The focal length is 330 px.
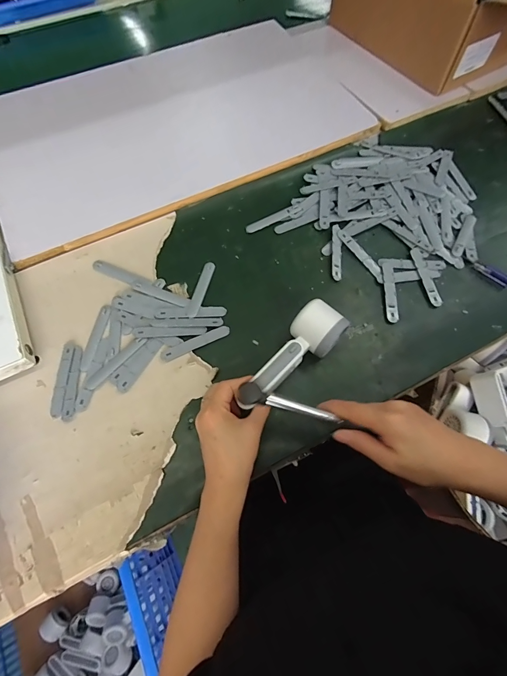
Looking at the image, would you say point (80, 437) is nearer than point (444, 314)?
Yes

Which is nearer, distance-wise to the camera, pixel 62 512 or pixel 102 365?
pixel 62 512

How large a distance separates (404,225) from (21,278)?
575 mm

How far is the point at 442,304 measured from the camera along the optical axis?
0.464m

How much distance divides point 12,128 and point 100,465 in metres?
0.628

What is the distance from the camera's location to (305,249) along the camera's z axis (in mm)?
508

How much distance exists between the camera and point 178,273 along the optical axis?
489mm

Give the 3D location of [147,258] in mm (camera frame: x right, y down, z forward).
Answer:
(-159, -120, 496)

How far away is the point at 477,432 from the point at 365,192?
414 millimetres

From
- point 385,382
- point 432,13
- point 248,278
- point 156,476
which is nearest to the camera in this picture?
point 156,476

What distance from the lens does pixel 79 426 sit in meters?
0.399

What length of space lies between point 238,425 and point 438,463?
0.189 metres

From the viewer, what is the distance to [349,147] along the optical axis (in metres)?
0.576

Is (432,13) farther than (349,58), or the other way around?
(349,58)

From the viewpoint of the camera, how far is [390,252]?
497 millimetres

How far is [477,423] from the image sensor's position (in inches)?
20.16

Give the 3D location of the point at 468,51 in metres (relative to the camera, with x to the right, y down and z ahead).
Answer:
(0.358, -0.478, 0.551)

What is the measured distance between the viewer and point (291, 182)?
0.555m

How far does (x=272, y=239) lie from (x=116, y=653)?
3.281 feet

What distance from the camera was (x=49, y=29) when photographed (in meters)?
0.773

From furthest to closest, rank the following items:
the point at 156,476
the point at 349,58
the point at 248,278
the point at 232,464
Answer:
the point at 349,58 > the point at 248,278 > the point at 156,476 > the point at 232,464

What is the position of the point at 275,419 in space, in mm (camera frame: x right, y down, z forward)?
(26, 98, 397)

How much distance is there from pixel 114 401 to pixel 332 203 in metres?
0.436
